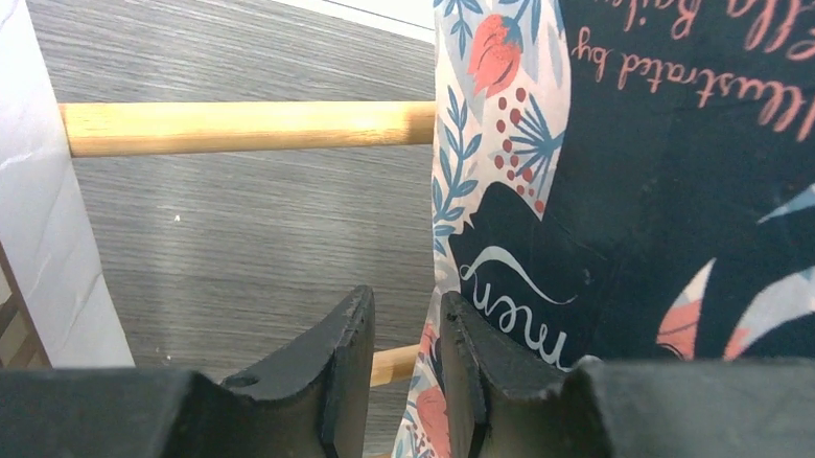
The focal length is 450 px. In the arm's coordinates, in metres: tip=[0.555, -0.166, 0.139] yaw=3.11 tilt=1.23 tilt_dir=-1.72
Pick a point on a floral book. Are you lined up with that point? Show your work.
Floral book: pixel (647, 140)
Where the gripper would land if lowered straight down: (346, 339)
Error right in the picture ~ 0.019 m
Error up in the picture ~ 0.012 m
Picture right, in the arm's axes = (cos(yaw), sin(yaw)) = (cos(3.11), sin(3.11)) = (-1.000, 0.032)
Picture up, in the arm's axes = (-sin(yaw), cos(yaw)) = (-0.032, -1.000)
Move = error right * picture right + error up * picture up = 0.019 * (-1.000, 0.032) + 0.012 * (-0.032, -1.000) = (-0.019, -0.011) m
Goal = tip + move = (0.555, -0.166) + (-0.019, -0.011) = (0.536, -0.177) m
Length of the move = sqrt((-0.019)**2 + (-0.011)**2) = 0.022 m
Lined up (within 0.02 m)? 0.022 >= 0.02, so no
